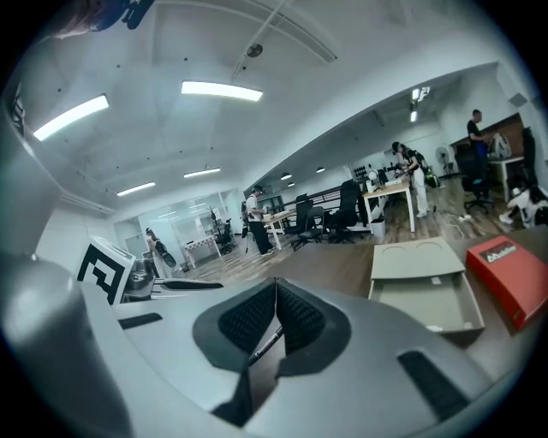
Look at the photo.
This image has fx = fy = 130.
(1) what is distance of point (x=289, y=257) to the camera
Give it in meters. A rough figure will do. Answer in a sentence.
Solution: That's 0.7m.
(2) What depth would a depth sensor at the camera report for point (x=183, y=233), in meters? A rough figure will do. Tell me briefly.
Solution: 4.3m, roughly.
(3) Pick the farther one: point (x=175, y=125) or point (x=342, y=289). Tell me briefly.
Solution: Point (x=175, y=125).
